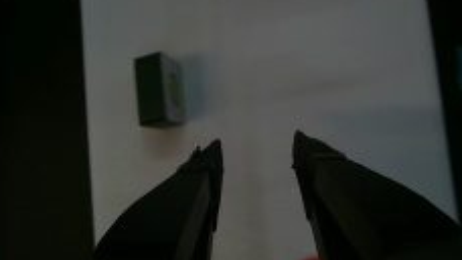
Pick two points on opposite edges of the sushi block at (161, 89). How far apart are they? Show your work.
True size ≈ 3.6 cm
Edges: (135, 92), (182, 88)
Size in pixels = √((182 - 135)² + (92 - 88)²) = 47 px
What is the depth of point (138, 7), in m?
0.260
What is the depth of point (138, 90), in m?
0.217
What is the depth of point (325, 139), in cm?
22.9
